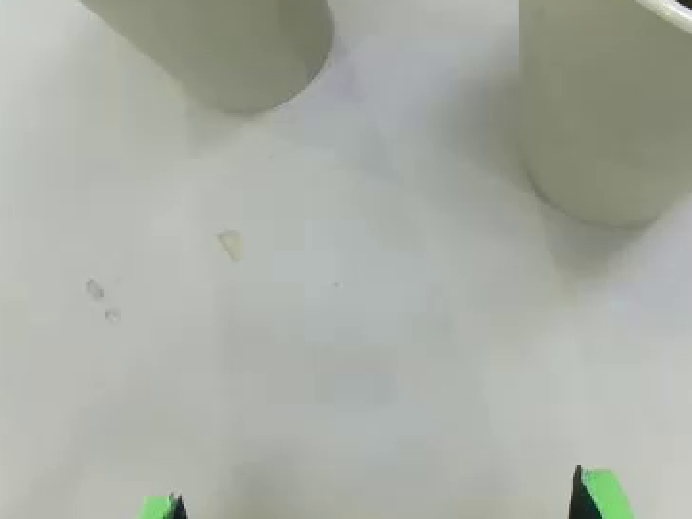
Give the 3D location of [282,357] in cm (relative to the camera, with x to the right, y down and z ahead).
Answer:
(-2.3, 3.6, 25.3)

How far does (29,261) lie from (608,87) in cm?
24.3

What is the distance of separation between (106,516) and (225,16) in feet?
0.634

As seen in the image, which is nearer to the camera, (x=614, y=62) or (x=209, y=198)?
(x=614, y=62)

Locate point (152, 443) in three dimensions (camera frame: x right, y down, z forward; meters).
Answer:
(-0.074, 0.071, 0.255)

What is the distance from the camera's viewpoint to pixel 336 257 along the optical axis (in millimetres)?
256

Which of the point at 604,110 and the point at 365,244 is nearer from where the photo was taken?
the point at 604,110

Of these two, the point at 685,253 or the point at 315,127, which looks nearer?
the point at 685,253

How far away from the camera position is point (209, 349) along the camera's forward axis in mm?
257

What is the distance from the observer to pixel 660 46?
9.7 cm

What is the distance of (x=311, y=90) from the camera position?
0.270m

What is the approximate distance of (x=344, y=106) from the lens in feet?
0.873

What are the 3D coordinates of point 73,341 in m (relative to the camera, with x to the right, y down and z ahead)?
(-0.111, 0.033, 0.267)

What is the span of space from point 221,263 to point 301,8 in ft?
0.329

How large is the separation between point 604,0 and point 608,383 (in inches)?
6.59

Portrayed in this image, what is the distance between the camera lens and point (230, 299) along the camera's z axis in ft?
0.852

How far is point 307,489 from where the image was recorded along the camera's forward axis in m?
0.243

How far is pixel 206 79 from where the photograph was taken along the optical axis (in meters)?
0.238

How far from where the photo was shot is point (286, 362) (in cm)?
25.2

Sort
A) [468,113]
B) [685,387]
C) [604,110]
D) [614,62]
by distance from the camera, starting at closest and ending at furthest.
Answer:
[614,62] < [604,110] < [685,387] < [468,113]

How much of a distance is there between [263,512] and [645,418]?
0.469 feet

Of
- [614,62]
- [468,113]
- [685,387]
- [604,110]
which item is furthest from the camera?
[468,113]

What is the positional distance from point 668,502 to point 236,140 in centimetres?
21.4
